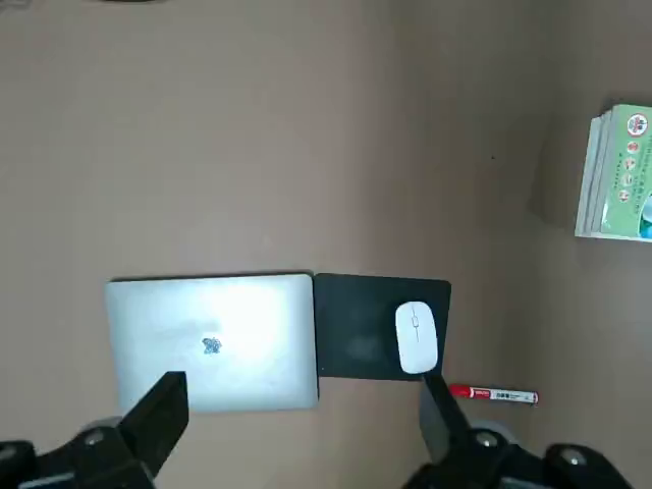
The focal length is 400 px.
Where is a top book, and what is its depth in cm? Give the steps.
Position in the image: (620, 173)
Edge pixels: (612, 238), (623, 103)
Size in pixels = sqrt((623 - 612)**2 + (238 - 103)**2) = 135 px
Physical size ~ 18.1 cm
Depth = focal length * physical size / size in pixels = 400 * 18.1 / 135 = 53.6 cm
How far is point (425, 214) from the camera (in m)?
0.580
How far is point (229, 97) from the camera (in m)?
0.549
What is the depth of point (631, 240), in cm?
59.2
